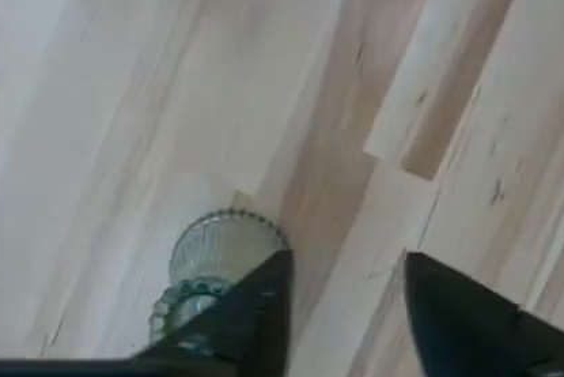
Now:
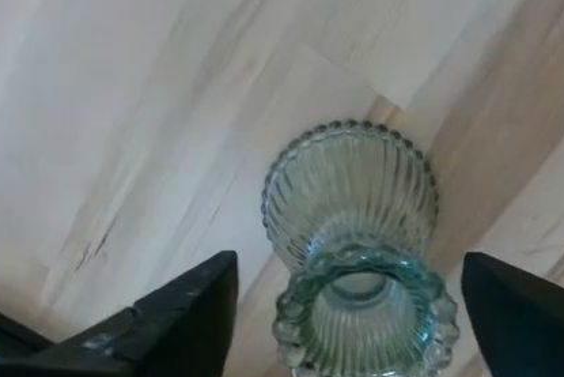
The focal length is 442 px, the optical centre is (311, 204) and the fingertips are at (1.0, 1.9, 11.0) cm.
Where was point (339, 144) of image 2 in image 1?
[213, 228]
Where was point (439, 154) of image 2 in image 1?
[284, 223]
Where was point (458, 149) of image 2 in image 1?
[297, 217]
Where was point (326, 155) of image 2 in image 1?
[206, 236]
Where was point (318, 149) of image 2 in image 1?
[200, 232]
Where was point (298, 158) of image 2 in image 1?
[188, 241]
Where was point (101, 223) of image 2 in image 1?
[55, 317]
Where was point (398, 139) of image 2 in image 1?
[254, 217]
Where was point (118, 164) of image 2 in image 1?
[63, 270]
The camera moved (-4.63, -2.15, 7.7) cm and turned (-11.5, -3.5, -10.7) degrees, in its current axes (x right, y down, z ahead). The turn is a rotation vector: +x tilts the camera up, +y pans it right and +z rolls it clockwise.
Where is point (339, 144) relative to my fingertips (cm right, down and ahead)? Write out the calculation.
Same point in image 1: (213, 228)
Lens distortion: small
Corrected for the turn = (213, 228) rotated by (11.5, 3.5, 10.7) degrees = (245, 123)
Disparity in x = 245 - 339 = -94 px
Pixels from centre = 245 - 311 = -66 px
Depth = (focal length * move right - pixels from centre * move ahead) / disparity = (442 * (-4.63) - (-66) * 7.7) / (-94) = (-2046.46 - (-508.2)) / (-94) = -1538.26 / (-94) = 16.4 cm
Right of the camera = (x - centre x) * depth / focal length = (339 - 311) * 16.4 / 442 = 1.0 cm
Down from the camera = (y - centre y) * depth / focal length = (144 - 204) * 16.4 / 442 = -2.2 cm
Offset = (right, down, depth) - fingertips = (1.0, -2.2, 16.4) - (1.0, 1.9, 11.0) = (0.0, -4.1, 5.4) cm
Between the fingers? no
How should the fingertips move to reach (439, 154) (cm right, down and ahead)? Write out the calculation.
Same point in image 1: (284, 223)
Lens distortion: small
Corrected for the turn = (284, 223) rotated by (11.5, 3.5, 10.7) degrees = (316, 131)
Disparity in x = 316 - 439 = -123 px
Pixels from centre = 316 - 311 = 5 px
Depth = (focal length * move right - pixels from centre * move ahead) / disparity = (442 * (-4.63) - 5 * 7.7) / (-123) = (-2046.46 - 38.5) / (-123) = -2084.96 / (-123) = 17.0 cm
Right of the camera = (x - centre x) * depth / focal length = (439 - 311) * 17.0 / 442 = 4.9 cm
Down from the camera = (y - centre y) * depth / focal length = (154 - 204) * 17.0 / 442 = -1.9 cm
Offset = (right, down, depth) - fingertips = (4.9, -1.9, 17.0) - (1.0, 1.9, 11.0) = (3.9, -3.8, 6.0) cm
Between the fingers? no
